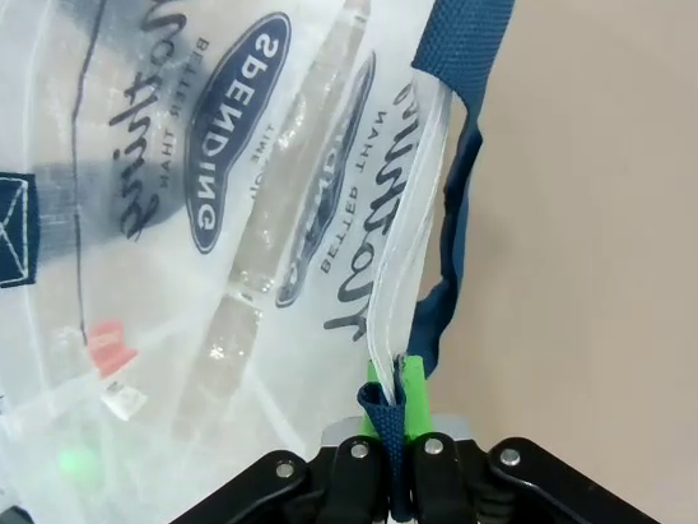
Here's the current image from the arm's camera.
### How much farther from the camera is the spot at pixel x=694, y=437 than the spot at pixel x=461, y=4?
260 mm

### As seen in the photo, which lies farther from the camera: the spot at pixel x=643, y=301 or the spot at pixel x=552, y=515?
the spot at pixel x=643, y=301

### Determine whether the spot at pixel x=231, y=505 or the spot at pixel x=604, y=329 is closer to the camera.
the spot at pixel x=231, y=505

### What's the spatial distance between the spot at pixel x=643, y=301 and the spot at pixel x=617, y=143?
138 mm

